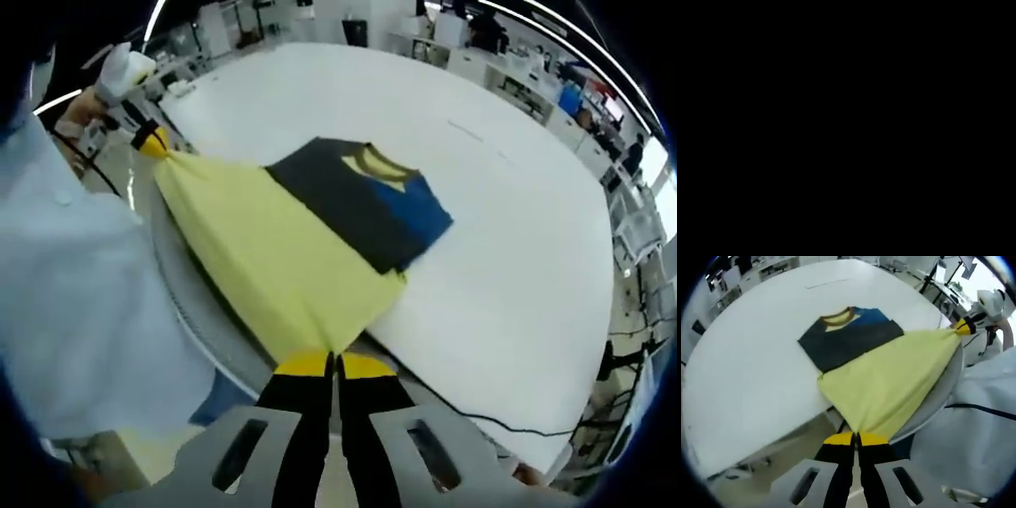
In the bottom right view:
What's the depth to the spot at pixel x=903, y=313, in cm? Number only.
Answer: 43.2
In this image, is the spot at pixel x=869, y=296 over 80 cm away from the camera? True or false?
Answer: false
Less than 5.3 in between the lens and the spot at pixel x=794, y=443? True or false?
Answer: false
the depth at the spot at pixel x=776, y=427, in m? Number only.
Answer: 0.249
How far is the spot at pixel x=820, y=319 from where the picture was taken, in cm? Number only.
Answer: 37.1
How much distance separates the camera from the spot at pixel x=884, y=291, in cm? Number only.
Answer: 49.6
